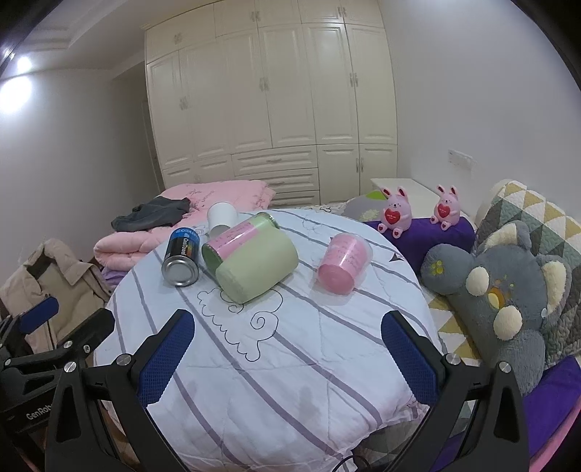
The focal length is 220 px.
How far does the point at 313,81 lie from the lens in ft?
5.101

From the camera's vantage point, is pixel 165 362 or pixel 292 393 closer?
pixel 165 362

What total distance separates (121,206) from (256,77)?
2.455 m

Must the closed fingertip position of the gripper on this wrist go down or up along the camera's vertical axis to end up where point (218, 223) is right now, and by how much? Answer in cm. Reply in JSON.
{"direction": "up", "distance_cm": 8.7}

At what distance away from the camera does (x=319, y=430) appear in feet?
0.492

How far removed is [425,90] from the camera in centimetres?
107.3

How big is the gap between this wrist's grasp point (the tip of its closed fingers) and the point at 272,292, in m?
0.192

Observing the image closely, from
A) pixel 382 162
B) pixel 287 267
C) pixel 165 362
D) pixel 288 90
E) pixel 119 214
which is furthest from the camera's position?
pixel 119 214

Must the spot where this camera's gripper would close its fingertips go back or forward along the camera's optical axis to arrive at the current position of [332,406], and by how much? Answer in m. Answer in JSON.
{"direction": "forward", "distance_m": 0.039}

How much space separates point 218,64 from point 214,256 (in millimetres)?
2099

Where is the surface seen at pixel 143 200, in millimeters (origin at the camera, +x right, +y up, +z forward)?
(-2293, 770, 3023)

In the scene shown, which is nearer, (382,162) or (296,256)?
(296,256)

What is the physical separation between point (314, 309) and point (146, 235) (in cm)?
99.3

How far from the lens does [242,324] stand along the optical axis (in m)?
0.271

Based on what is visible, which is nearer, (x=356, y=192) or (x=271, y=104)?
(x=271, y=104)

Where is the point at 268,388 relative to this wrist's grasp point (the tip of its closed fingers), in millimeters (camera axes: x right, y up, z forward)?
(-19, -102, 63)

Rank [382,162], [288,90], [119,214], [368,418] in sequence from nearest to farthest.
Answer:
[368,418] < [288,90] < [382,162] < [119,214]

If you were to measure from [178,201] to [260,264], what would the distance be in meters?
1.110

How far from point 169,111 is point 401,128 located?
2205mm

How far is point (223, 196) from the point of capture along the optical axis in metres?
1.326

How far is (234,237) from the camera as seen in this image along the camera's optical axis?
0.354 m

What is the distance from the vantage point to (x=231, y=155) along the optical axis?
1.939 metres

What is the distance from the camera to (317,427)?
15.3cm

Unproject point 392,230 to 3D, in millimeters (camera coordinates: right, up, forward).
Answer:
(354, 62, 692)

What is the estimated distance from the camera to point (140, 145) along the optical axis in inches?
109.18

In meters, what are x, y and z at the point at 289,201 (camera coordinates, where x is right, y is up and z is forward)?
(0.032, 0.458, 2.150)

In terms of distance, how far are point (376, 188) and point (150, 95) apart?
2.345 m
